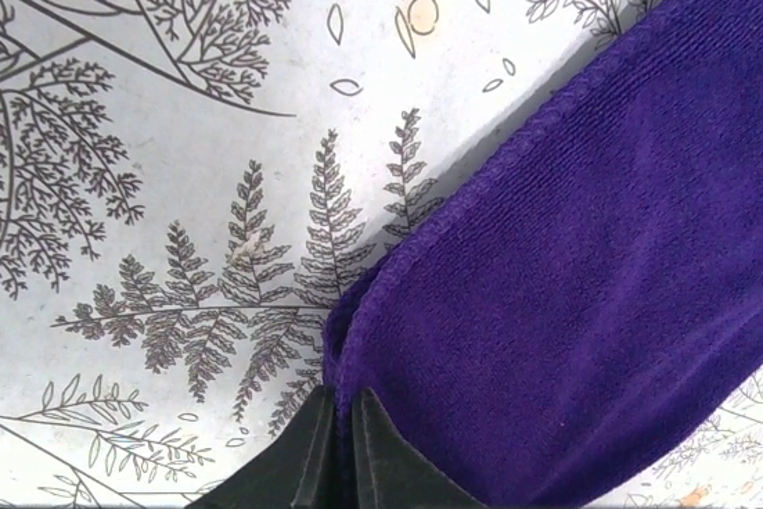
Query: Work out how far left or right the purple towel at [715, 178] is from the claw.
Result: right: 10.7 cm
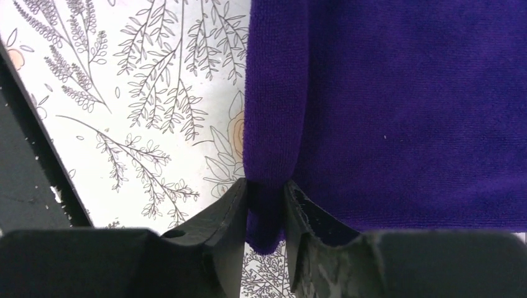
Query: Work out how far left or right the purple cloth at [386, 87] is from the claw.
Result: right: 6.4 cm
